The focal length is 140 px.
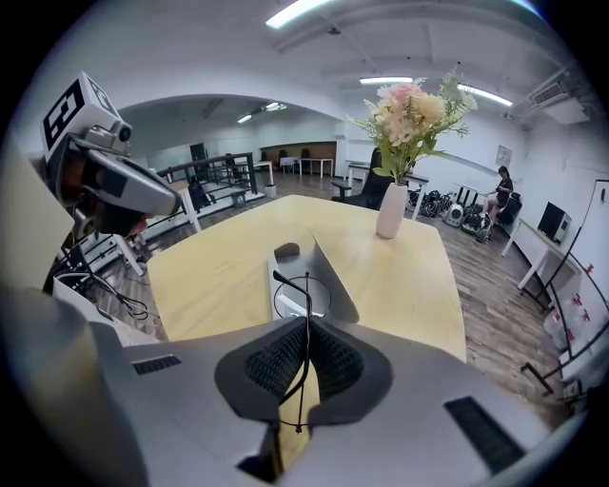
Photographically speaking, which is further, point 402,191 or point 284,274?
point 402,191

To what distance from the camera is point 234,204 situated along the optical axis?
2.657 metres

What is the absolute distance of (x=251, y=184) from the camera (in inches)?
116.96

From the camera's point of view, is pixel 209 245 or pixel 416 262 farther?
pixel 209 245

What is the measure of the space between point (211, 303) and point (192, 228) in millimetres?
2636

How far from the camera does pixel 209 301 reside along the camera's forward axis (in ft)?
0.621

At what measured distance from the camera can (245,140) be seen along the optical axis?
16.781ft

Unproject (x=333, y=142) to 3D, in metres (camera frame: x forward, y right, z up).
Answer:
(4.571, 0.921, 3.783)

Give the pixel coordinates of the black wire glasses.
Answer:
(302, 298)

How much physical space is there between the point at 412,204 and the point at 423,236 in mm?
3468

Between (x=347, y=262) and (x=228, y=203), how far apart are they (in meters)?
3.204

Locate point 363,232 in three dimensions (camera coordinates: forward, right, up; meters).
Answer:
(0.365, 0.143, 0.036)

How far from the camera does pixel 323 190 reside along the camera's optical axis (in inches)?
143.85

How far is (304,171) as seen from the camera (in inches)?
221.34

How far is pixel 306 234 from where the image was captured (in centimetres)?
35.6

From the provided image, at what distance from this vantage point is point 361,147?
13.713ft

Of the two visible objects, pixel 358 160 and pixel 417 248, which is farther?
pixel 358 160

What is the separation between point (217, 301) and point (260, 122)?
7509 mm
